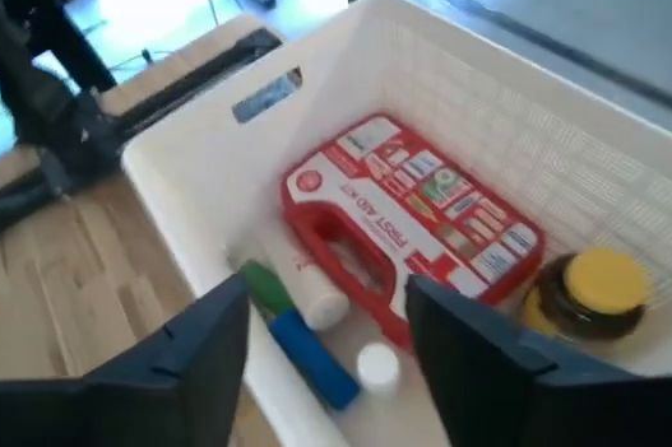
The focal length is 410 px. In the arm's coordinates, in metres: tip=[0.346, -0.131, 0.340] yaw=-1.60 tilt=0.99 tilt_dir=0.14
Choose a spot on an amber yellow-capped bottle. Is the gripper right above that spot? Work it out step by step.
Amber yellow-capped bottle: at (593, 292)
Going straight down, the gripper lands at: (396, 441)
Offset right in the picture ≈ 0.151 m
Offset up in the picture ≈ 0.072 m
Picture right, in the arm's axes = (cos(yaw), sin(yaw)) = (cos(-1.60), sin(-1.60)) = (-0.029, -1.000)
Picture up, in the arm's axes = (-sin(yaw), cos(yaw)) = (1.000, -0.029)
Move = offset right · picture right + offset up · picture up = 0.151 · (-0.029, -1.000) + 0.072 · (1.000, -0.029) = (0.068, -0.153) m
New position = tip + move = (0.346, -0.131) + (0.068, -0.153) = (0.414, -0.284) m
Length of the move = √(0.068² + (-0.153)²) = 0.167 m
Lined up (within 0.02 m)? 0.167 ≥ 0.02, so no
